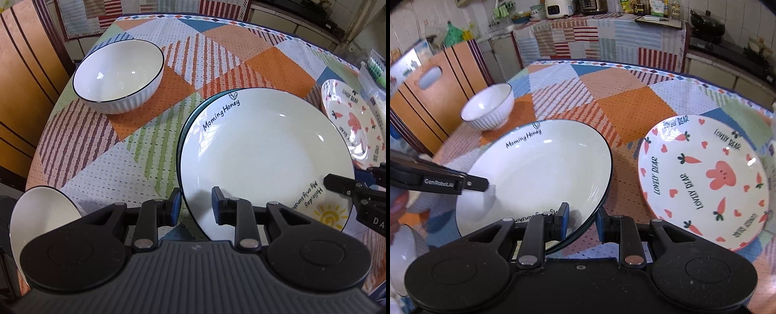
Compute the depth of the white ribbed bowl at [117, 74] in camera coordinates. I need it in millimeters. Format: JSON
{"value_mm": 220}
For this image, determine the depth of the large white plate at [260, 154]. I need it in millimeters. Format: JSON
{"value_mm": 187}
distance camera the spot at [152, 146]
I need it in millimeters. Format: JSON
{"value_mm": 209}
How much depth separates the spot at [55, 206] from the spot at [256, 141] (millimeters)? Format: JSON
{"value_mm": 65}
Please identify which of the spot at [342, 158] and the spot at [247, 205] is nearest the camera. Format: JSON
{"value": "spot at [247, 205]"}
